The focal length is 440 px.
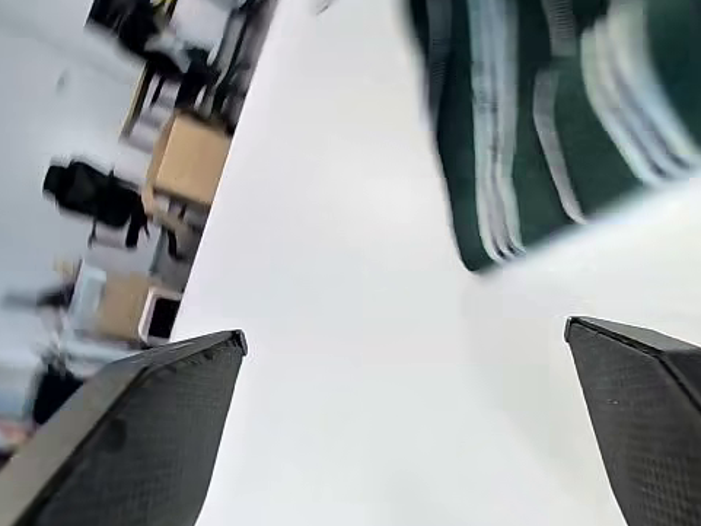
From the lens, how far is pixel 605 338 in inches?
3.23

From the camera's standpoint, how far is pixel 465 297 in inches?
6.93

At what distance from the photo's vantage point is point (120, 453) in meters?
0.059

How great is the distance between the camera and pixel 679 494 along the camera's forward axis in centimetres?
5.7

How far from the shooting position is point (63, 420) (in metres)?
0.061

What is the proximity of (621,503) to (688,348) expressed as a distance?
3.0 cm

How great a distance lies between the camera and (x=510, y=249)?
6.37 inches

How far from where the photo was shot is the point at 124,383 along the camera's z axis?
6.7 centimetres

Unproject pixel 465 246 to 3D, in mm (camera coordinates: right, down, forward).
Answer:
(48, -7, 183)

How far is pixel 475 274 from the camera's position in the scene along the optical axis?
6.88 inches

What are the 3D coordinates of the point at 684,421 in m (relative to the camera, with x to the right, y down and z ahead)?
(0.047, 0.022, 0.057)

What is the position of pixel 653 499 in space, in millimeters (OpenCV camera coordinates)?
(48, 37, 63)

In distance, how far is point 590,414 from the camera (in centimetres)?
8.6
